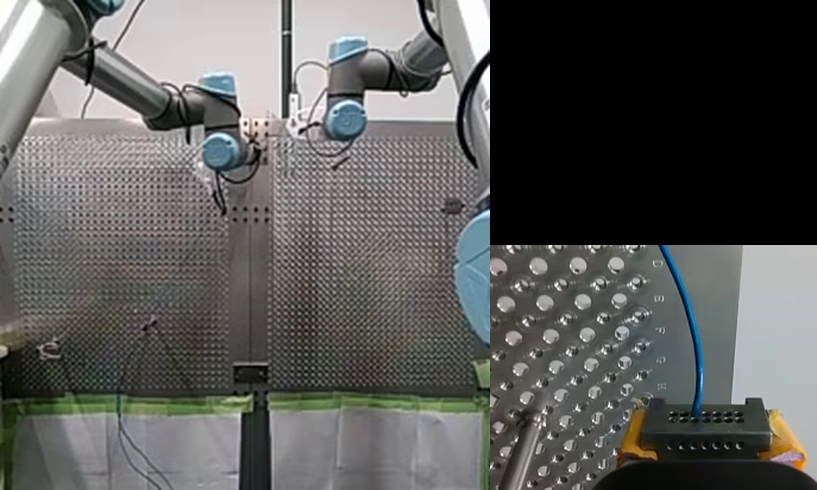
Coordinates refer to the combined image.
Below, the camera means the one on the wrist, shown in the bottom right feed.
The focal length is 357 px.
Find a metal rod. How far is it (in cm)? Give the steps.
Location: (520, 457)
Edge pixels: (510, 458), (529, 465)
Apparent span = √((529 - 510)² + (465 - 458)²) = 20 px
True span ≈ 1.1 cm
Depth = focal length · true span / apparent span = 357 · 1.1 / 20 = 19.6 cm
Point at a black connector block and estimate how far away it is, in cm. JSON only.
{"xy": [708, 424], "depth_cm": 11.4}
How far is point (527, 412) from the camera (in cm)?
22.6
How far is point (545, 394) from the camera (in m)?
0.223
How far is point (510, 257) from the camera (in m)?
0.185
